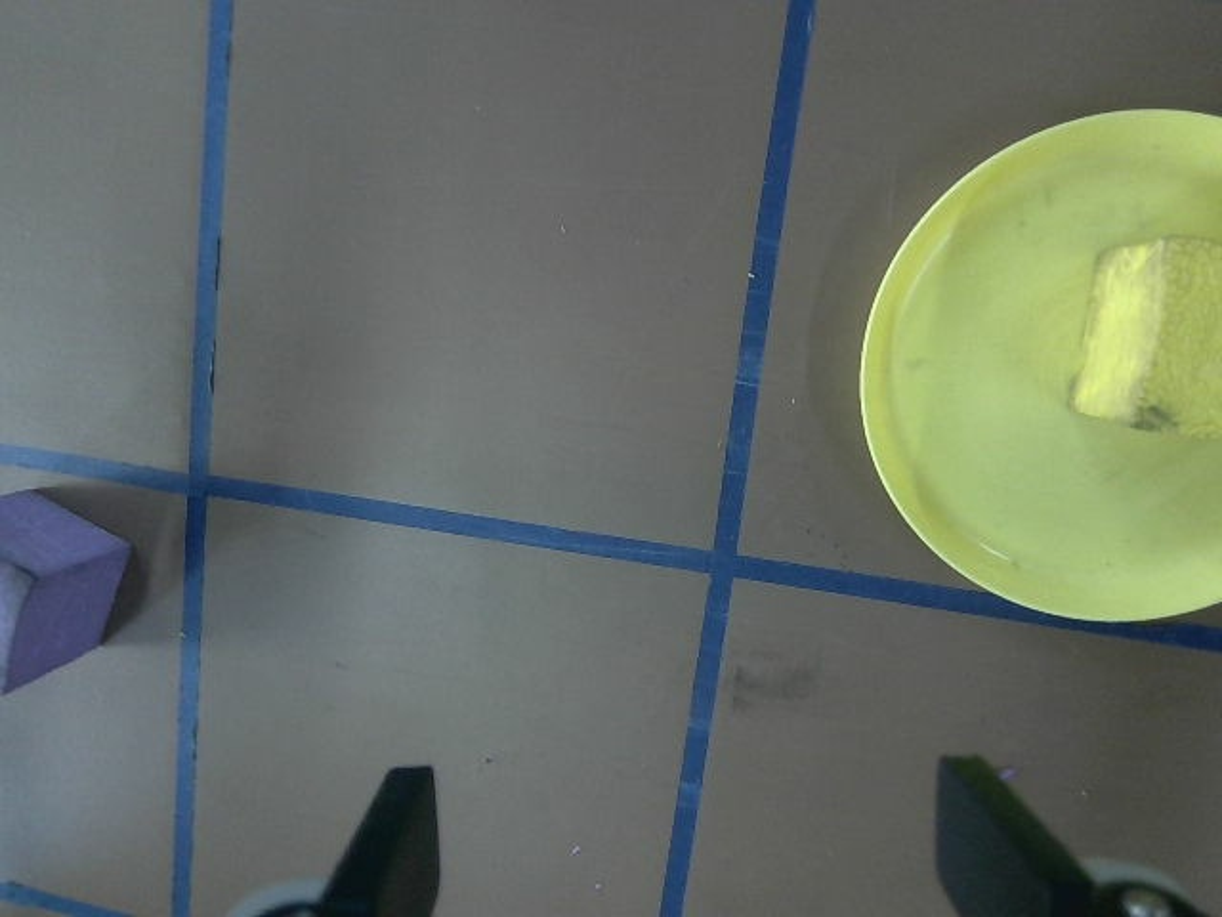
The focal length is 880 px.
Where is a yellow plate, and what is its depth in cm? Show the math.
Location: (955, 384)
Edge pixels: (1041, 132), (1041, 610)
Size in pixels = 610 - 132 = 478 px
Real size ≈ 17.6 cm
Distance from the camera = focal length × real size / size in pixels = 880 × 17.6 / 478 = 32.4 cm
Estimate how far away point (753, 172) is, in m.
0.334
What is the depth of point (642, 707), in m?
0.379
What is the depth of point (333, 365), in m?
0.365
